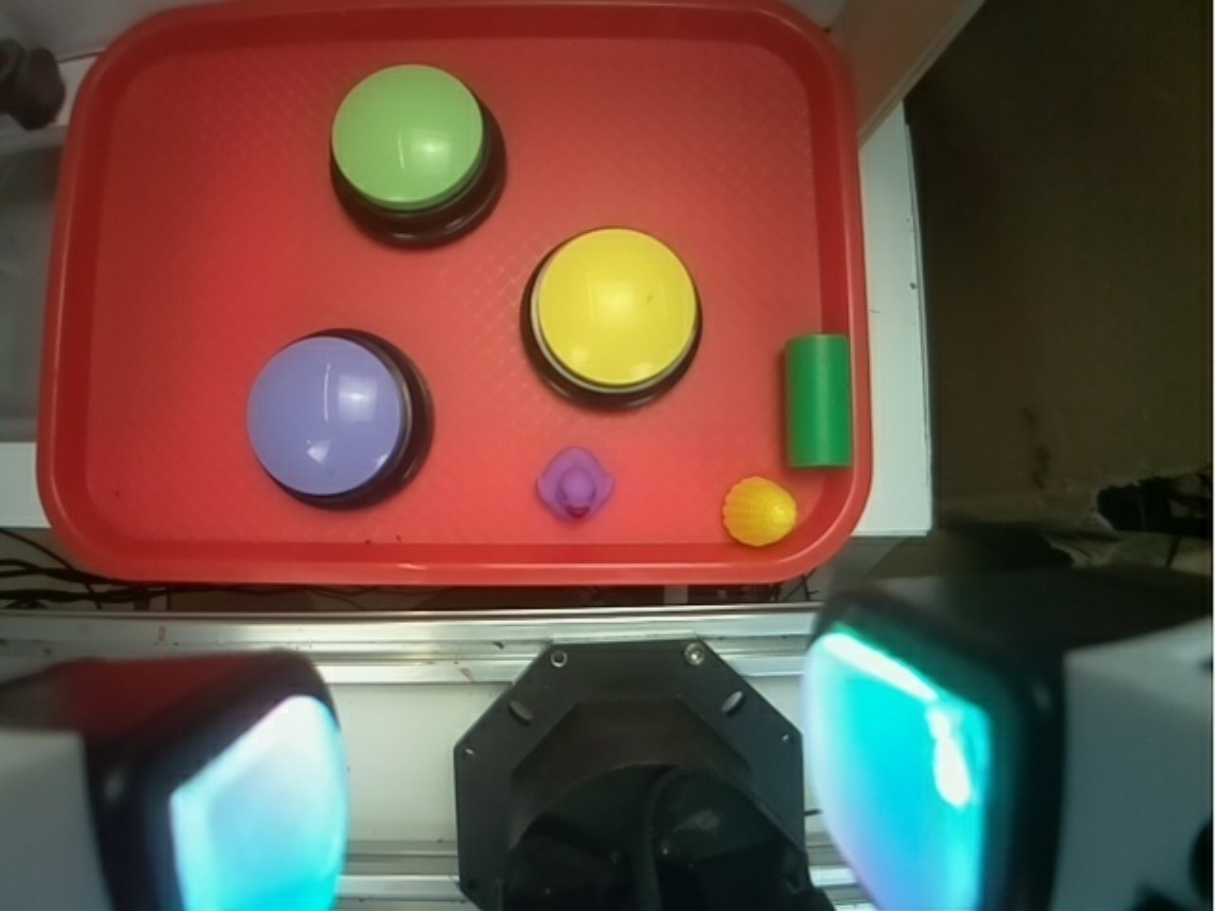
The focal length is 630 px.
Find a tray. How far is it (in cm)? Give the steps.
Pixel: (192, 541)
Edges: (48, 293), (864, 293)
Apparent size = 864 - 48 = 816 px
Physical size ≈ 40.8 cm
Distance from the camera = focal length · physical size / apparent size = 630 · 40.8 / 816 = 31.5 cm
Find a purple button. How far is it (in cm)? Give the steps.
Pixel: (327, 416)
Edges: (332, 334), (332, 503)
Apparent size = 503 - 334 = 169 px
Physical size ≈ 7.6 cm
Distance from the camera = focal length · physical size / apparent size = 630 · 7.6 / 169 = 28.3 cm
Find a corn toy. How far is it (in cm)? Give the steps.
Pixel: (760, 509)
Edges: (722, 512), (798, 512)
Apparent size = 798 - 722 = 76 px
Physical size ≈ 3.6 cm
Distance from the camera = focal length · physical size / apparent size = 630 · 3.6 / 76 = 29.8 cm
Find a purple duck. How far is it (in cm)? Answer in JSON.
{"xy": [574, 484], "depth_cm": 28.5}
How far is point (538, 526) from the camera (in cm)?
30.6
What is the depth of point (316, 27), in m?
0.313
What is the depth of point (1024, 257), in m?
0.302
